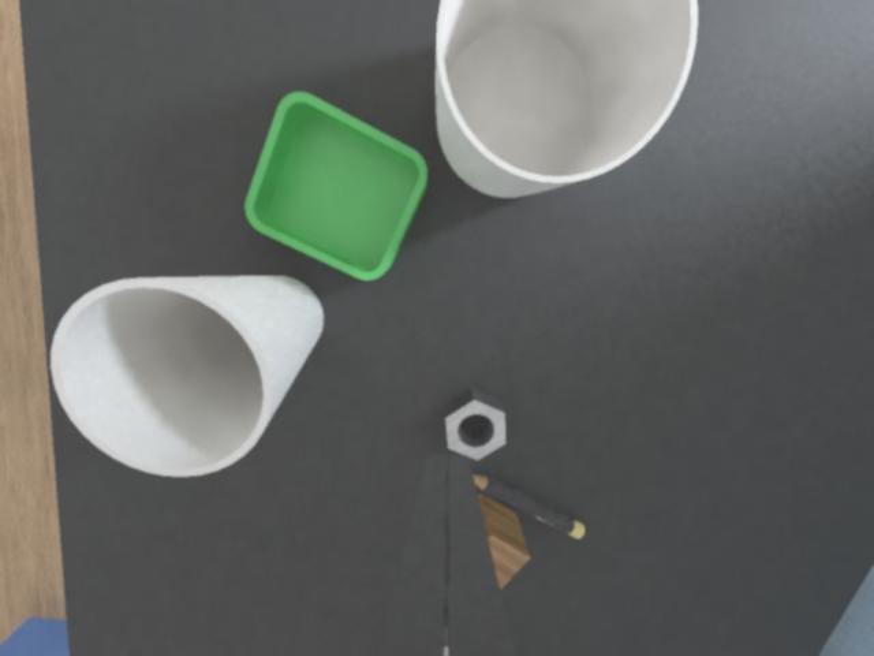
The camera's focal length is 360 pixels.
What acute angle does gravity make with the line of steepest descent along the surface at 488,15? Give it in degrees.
2 deg
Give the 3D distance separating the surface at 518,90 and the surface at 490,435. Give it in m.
0.208 m
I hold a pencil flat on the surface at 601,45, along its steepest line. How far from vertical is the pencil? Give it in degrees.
2 deg
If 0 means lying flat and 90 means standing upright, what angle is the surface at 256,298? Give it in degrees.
84 deg
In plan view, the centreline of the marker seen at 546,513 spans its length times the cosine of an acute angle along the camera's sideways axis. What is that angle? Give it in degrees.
31 deg
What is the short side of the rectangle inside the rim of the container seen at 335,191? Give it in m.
0.067 m
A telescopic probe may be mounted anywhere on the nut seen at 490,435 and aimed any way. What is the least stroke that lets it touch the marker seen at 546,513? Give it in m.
0.022 m
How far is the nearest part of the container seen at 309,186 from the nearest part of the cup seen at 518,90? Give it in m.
0.013 m
